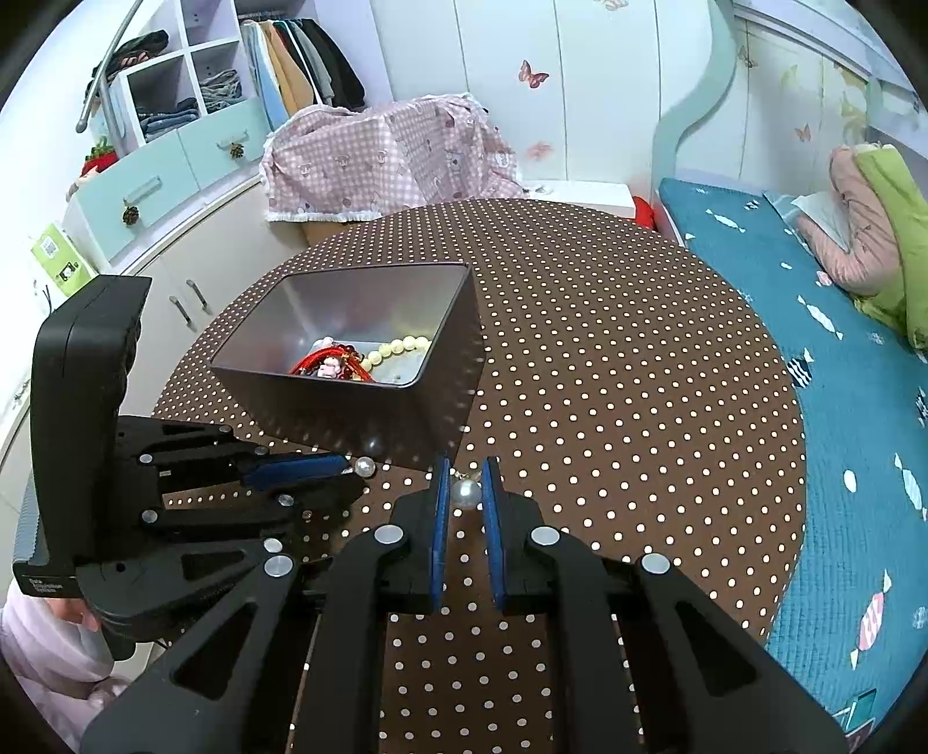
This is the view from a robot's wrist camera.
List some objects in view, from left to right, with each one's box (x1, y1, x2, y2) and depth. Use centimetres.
- white cabinet: [160, 186, 306, 326], 80.8 cm
- dark metal box: [209, 263, 485, 470], 15.9 cm
- pink checkered cloth: [260, 96, 523, 222], 86.3 cm
- red bracelet: [289, 345, 375, 382], 24.6 cm
- cream bead bracelet: [361, 335, 431, 371], 24.0 cm

